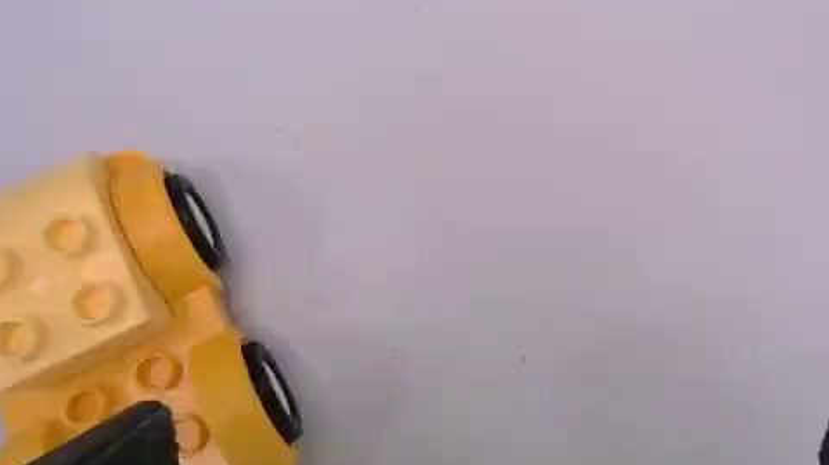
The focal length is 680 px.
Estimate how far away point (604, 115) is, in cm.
21.5
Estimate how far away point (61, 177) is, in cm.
15.6
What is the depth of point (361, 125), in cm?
20.3
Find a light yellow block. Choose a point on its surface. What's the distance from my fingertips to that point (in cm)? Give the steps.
Where the fingertips would meet: at (504, 436), depth ≈ 9.5 cm
Light yellow block: at (52, 290), depth ≈ 14.4 cm
Ahead = object depth - fingertip depth = 14.4 - 9.5 = 4.9 cm
Right of the fingertips ≈ -9.6 cm
Down from the fingertips ≈ -1.3 cm
Straight-line distance = √(ahead² + right² + down²) = √(4.9² + (-9.6)² + (-1.3)²) = 10.9 cm
